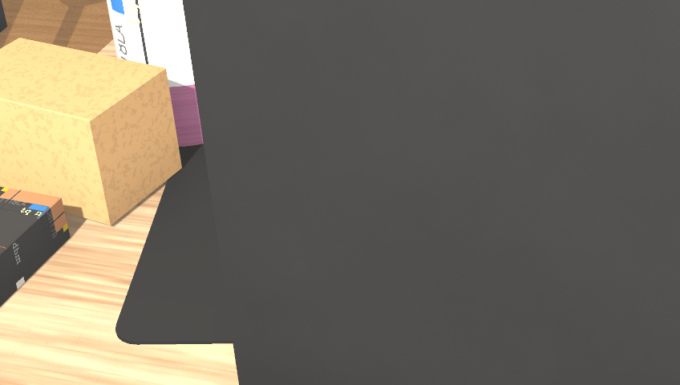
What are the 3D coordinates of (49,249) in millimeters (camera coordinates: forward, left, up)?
(625, 152, -30)

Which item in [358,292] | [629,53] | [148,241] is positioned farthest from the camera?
[148,241]

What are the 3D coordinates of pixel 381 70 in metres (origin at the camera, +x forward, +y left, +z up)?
(0.404, -0.014, 0.041)

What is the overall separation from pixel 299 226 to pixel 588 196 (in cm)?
11.3

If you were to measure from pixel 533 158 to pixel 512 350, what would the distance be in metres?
0.084

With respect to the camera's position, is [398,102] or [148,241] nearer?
[398,102]

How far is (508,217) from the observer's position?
0.416m

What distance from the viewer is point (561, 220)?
1.338 feet

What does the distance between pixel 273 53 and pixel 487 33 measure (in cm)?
7.9

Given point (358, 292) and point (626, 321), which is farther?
point (358, 292)

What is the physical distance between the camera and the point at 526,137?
396 mm

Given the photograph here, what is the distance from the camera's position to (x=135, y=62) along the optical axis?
0.665 meters

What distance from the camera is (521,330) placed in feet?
1.442

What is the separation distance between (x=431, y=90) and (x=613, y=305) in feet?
0.328

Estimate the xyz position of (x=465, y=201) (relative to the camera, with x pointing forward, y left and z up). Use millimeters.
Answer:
(419, -44, -3)

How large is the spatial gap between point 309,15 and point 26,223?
26.4cm

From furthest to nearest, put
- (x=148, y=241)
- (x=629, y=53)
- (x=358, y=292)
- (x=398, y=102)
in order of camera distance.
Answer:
(x=148, y=241) → (x=358, y=292) → (x=398, y=102) → (x=629, y=53)

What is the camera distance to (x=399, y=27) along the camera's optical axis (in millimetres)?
393

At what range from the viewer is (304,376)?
49.6 cm

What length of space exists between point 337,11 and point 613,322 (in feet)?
0.479

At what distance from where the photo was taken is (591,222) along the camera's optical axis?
0.404m

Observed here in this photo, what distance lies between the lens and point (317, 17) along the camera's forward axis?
1.321ft
